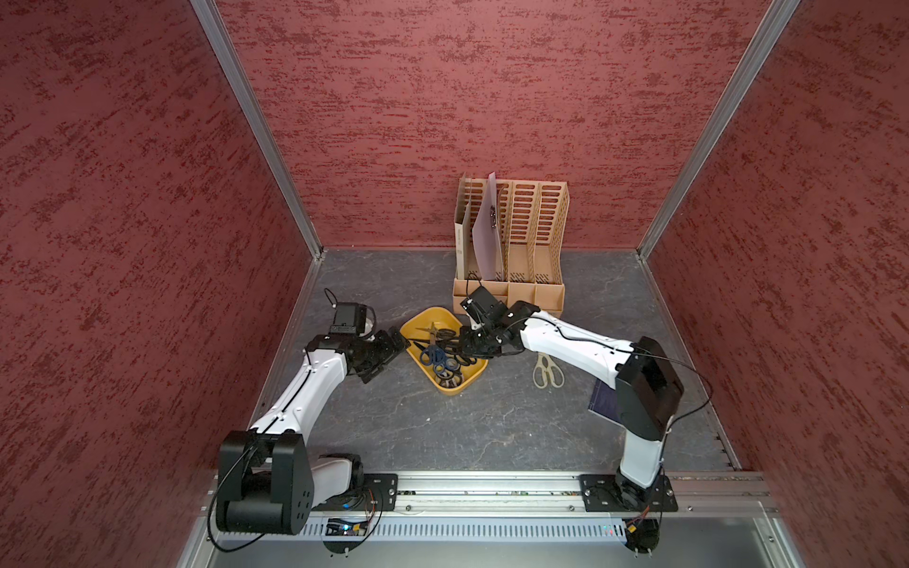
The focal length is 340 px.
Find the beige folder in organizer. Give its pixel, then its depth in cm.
(461, 261), 96.3 cm
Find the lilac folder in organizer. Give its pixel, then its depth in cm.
(490, 261), 109.9 cm
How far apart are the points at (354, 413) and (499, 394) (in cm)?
37.5
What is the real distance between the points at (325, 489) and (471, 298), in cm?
40.9
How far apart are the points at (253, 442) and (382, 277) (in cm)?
75.3
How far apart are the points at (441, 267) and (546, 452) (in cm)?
64.9
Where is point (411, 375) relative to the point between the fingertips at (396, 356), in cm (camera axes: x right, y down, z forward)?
2.8, 6.6, 6.5
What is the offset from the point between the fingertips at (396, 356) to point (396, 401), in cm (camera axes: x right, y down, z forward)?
-0.2, 12.1, 2.1
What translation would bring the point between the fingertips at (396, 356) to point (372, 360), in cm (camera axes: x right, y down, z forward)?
-2.5, -2.0, -12.7
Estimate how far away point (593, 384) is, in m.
0.924
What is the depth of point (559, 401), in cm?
89.5
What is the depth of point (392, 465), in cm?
79.4
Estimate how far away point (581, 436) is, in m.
0.841
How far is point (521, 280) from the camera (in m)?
1.146
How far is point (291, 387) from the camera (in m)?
0.508
